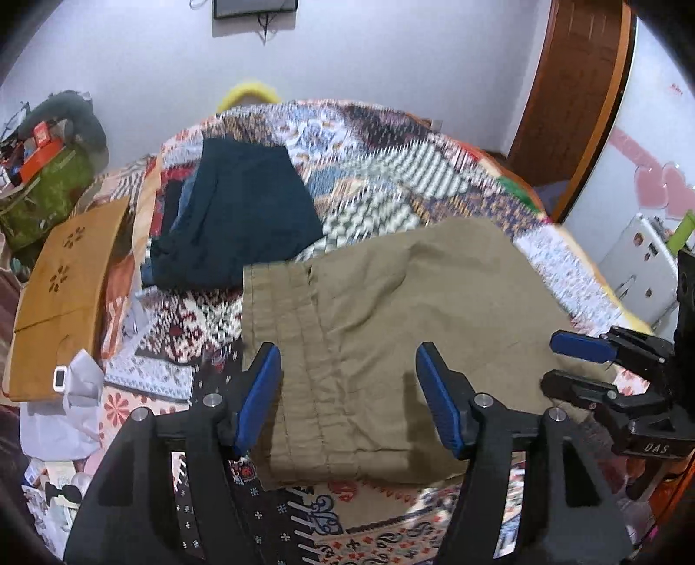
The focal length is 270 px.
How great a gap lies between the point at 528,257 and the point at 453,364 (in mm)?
319

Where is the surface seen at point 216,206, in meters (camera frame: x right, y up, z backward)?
(-0.202, 0.113, -0.362)

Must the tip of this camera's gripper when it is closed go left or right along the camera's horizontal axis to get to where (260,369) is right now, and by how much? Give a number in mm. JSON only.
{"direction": "left", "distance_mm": 34}

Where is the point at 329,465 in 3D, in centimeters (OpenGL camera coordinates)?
(-1.0, -8.8, -10.5)

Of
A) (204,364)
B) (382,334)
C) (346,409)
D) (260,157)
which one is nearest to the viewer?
(346,409)

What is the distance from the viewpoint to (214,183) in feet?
1.253

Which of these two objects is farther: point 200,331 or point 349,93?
point 349,93

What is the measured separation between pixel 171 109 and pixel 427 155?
1305mm

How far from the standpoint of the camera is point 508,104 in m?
1.590

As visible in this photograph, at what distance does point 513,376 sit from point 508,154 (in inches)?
99.97

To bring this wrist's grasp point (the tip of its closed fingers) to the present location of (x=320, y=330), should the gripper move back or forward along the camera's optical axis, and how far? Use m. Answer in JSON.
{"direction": "forward", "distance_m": 0.035}

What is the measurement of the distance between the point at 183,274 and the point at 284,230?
150 millimetres

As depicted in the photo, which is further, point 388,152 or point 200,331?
point 388,152

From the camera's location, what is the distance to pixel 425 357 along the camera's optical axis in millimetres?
103

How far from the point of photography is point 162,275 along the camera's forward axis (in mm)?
282

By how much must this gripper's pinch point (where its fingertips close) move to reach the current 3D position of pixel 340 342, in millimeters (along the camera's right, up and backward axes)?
(-5, -4, -30)

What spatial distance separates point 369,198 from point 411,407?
0.287 m

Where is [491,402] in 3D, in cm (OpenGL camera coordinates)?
(4.6, -4.0, -7.1)

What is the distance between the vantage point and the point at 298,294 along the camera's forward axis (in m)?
0.187

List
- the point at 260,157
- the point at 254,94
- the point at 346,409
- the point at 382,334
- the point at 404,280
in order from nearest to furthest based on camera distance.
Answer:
the point at 346,409 < the point at 382,334 < the point at 404,280 < the point at 260,157 < the point at 254,94

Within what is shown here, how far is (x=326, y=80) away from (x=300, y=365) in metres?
1.535

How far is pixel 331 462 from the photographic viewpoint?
0.345ft

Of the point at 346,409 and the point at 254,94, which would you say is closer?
the point at 346,409

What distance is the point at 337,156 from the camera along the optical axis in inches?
22.43

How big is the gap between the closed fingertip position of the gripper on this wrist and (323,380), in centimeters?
2.6

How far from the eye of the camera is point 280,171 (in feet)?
1.493

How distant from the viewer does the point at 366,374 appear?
0.147 m
